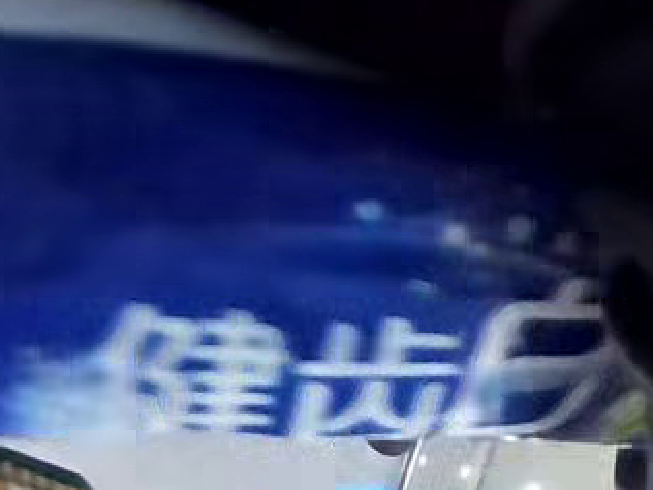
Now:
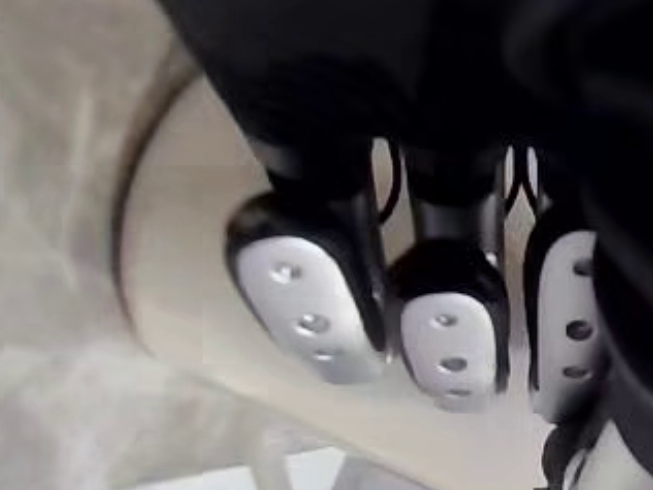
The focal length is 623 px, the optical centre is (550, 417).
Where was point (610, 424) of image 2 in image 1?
on the gripper
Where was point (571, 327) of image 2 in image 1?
moved
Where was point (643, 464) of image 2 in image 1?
on the gripper
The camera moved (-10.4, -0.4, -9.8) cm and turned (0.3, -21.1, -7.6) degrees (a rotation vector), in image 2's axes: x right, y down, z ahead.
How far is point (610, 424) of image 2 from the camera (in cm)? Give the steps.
Same point in image 1: it moves with the camera, so can't triangulate
Estimated depth ≈ 9.3 cm
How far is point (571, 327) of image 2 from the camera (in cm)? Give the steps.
Same point in image 1: it moved, so can't triangulate
Estimated depth ≈ 9.7 cm
